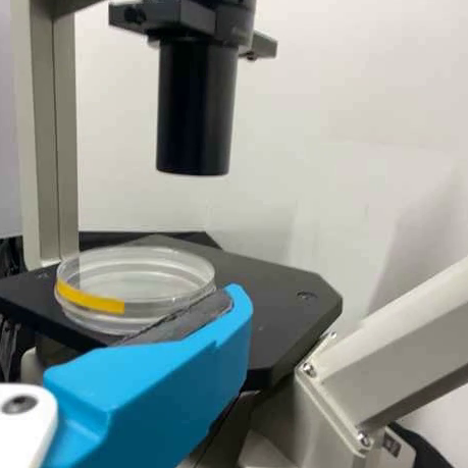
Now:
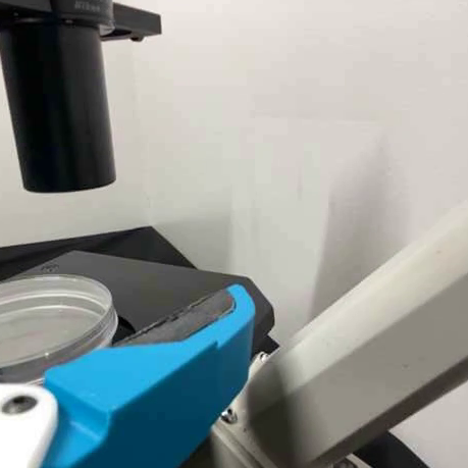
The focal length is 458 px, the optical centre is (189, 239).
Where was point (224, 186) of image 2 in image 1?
[290, 200]
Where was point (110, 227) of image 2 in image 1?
[167, 228]
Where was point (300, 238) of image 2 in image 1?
[361, 256]
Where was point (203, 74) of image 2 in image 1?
[284, 95]
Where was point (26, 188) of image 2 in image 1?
[157, 168]
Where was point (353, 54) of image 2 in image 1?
[438, 92]
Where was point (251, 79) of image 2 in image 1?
[333, 104]
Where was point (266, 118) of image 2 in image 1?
[343, 142]
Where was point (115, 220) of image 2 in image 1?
[173, 222]
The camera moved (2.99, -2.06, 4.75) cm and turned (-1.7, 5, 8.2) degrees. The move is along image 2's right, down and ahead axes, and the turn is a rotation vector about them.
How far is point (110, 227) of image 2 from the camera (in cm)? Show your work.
Same point in image 1: (167, 228)
Lens distortion: small
Without the rotation = (167, 228) rotated by (1.7, -5, -8.2) degrees = (124, 220)
Disparity in x = 124 - 110 = 14 px
Pixels from centre = 124 - 189 = -65 px
Depth = (focal length × move right - pixels from centre × move ahead) / disparity = (458 × 2.99 - (-65) × 4.75) / 14 = (1369.42 - (-308.75)) / 14 = 1678.17 / 14 = 119.9 cm
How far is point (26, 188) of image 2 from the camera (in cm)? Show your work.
Same point in image 1: (157, 168)
Lens distortion: small
Without the rotation = (157, 168) rotated by (1.7, -5, -8.2) degrees = (105, 161)
Disparity in x = 105 - 26 = 79 px
Pixels from centre = 105 - 189 = -84 px
Depth = (focal length × move right - pixels from centre × move ahead) / disparity = (458 × 2.99 - (-84) × 4.75) / 79 = (1369.42 - (-399)) / 79 = 1768.42 / 79 = 22.4 cm
